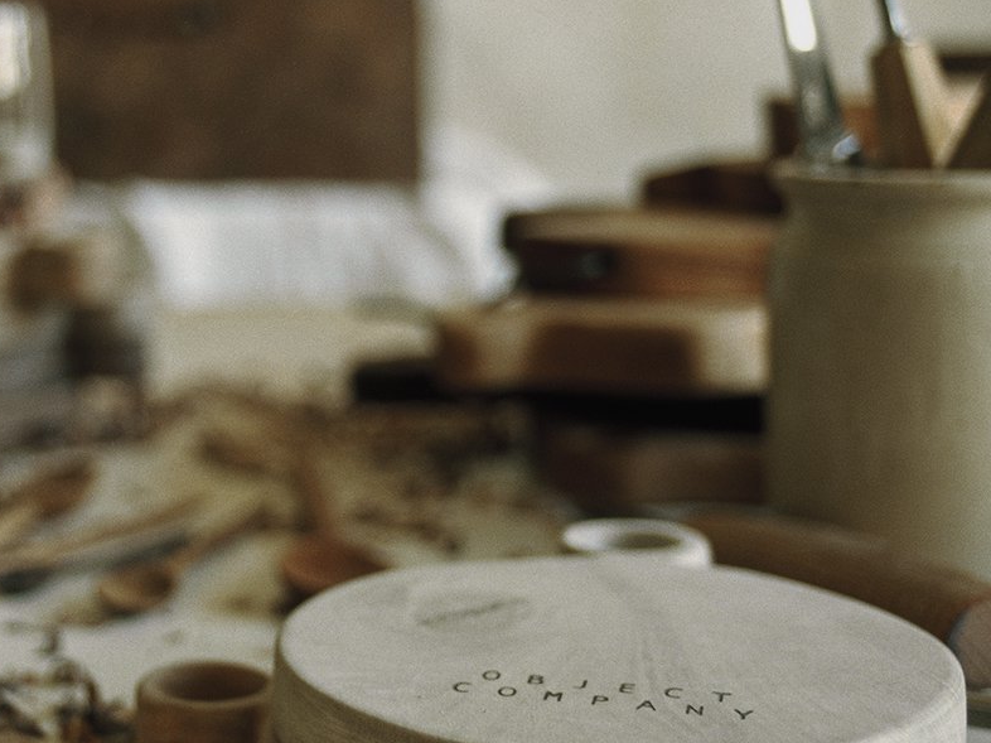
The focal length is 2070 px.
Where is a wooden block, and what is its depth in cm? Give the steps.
Pixel: (610, 703)
Edges: (278, 689), (958, 717)
Apparent span = √((958 - 278)² + (717 - 689)²) = 681 px
Actual span ≈ 12.3 cm
Depth = focal length × actual span / apparent span = 2070 × 12.3 / 681 = 37.4 cm
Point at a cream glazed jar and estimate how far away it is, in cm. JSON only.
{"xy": [936, 365], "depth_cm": 48.9}
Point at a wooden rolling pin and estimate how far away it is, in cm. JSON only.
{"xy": [885, 583], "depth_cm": 45.5}
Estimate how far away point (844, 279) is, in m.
0.497
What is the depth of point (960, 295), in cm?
48.4
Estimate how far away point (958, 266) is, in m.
0.483
